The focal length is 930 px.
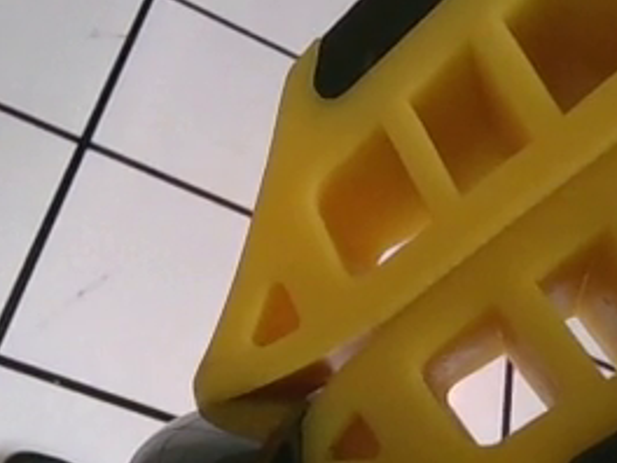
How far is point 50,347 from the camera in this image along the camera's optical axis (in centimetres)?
32.2

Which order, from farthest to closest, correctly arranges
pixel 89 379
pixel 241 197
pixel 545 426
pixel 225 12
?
pixel 225 12
pixel 241 197
pixel 89 379
pixel 545 426

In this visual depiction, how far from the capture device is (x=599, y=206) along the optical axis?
7.5 centimetres

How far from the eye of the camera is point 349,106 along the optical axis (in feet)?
0.284

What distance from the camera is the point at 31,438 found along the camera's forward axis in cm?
30.2

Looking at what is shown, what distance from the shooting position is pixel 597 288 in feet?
0.267

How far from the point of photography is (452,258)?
80 millimetres

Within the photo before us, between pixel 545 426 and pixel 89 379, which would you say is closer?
pixel 545 426

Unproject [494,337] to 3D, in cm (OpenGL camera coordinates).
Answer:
(1.8, -1.0, -8.6)

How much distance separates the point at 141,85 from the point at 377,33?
329 mm

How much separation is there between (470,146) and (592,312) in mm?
20

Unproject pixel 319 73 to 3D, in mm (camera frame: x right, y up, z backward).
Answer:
(1, 15, -88)

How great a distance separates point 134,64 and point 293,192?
1.090 ft

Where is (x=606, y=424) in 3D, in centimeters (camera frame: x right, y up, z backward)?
(2.4, -1.6, -7.2)

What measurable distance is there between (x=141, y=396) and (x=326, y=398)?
24.9cm

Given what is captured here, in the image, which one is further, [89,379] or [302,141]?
[89,379]

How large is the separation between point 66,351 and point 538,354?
0.269m

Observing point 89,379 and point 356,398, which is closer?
point 356,398

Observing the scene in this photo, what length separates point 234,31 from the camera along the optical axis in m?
0.443

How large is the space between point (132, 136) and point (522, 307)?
0.323 meters

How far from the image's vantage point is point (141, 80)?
1.326 ft

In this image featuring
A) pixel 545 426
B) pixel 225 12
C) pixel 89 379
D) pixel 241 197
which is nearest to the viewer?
pixel 545 426

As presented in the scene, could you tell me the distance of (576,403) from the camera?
7.4 cm
